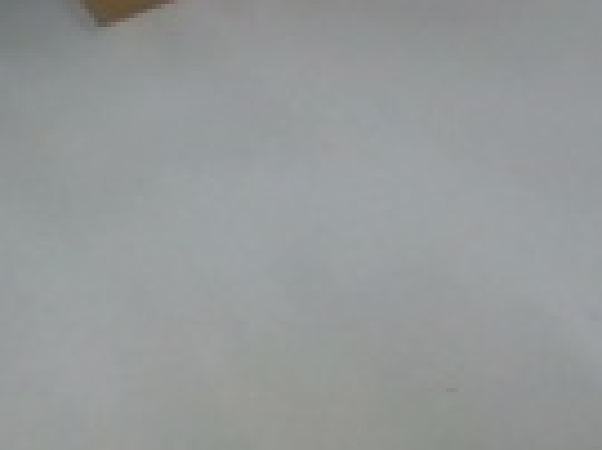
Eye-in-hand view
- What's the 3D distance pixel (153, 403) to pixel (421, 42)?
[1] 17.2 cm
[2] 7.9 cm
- 1
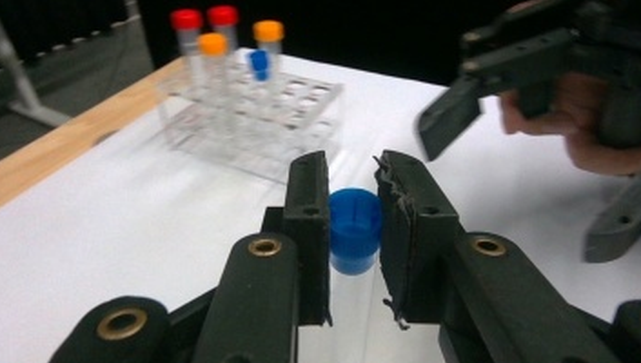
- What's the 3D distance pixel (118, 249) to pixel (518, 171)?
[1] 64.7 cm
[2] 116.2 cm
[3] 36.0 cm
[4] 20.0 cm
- 3
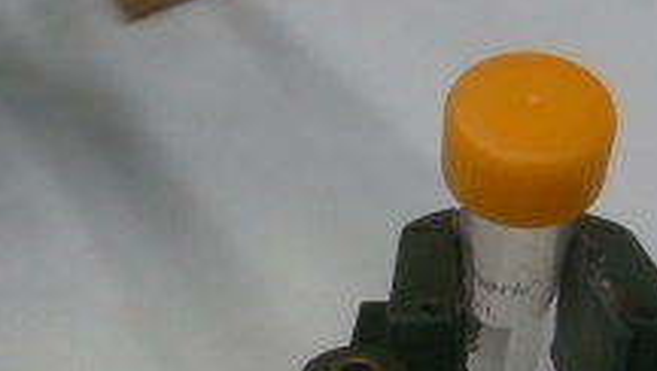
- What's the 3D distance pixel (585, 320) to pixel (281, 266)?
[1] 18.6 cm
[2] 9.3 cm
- 1
